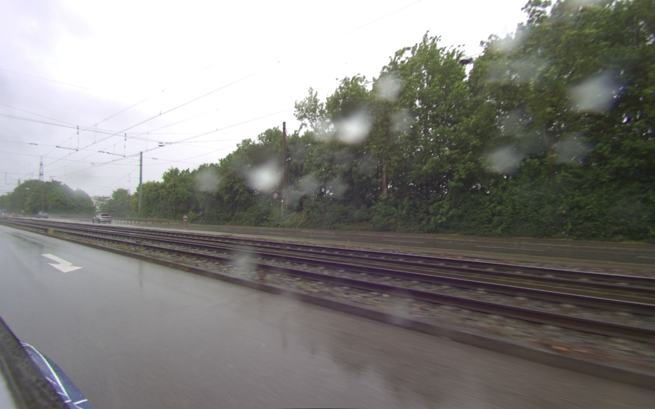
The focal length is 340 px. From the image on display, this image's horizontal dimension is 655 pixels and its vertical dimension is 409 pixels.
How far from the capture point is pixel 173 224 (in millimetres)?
45407

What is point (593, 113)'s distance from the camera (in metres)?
19.5

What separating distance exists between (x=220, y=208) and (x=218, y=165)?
217 inches

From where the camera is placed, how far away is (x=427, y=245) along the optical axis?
26.3m

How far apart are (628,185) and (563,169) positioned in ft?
11.0

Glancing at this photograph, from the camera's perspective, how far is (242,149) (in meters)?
43.8

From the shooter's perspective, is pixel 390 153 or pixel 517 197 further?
pixel 390 153

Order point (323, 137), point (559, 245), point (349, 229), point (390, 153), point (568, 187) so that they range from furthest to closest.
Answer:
point (323, 137), point (349, 229), point (390, 153), point (568, 187), point (559, 245)

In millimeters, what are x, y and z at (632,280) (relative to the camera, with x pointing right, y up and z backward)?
(6617, -1603, -7251)

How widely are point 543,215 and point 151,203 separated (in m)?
56.3

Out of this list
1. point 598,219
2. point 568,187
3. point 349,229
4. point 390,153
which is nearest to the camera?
point 598,219

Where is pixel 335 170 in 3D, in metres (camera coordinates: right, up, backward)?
(1.29, 3.05, -32.62)

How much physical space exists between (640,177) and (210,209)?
1672 inches

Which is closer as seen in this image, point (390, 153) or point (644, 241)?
point (644, 241)

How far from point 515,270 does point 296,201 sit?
32.4 metres

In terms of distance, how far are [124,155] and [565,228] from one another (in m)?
31.0

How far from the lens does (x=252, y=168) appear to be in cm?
4264

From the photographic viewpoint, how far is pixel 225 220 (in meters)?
44.0

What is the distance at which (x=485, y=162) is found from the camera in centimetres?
2318

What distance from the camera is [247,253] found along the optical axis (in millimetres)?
11385

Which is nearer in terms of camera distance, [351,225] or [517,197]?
[517,197]

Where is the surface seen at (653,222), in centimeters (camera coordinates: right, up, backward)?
(1785, -100, -1835)

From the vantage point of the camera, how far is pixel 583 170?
20.8 metres
